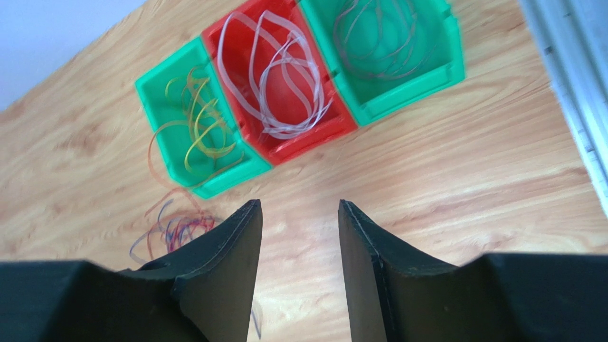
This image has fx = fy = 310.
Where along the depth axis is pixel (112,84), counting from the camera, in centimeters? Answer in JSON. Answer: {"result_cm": 52.7}
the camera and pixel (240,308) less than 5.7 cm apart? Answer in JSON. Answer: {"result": false}
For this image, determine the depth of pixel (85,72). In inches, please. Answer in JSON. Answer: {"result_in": 21.5}
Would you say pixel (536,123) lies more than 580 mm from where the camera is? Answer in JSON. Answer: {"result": false}
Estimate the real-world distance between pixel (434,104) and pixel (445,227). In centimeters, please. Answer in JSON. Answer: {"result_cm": 14.5}
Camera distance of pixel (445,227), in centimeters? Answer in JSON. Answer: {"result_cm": 36.1}
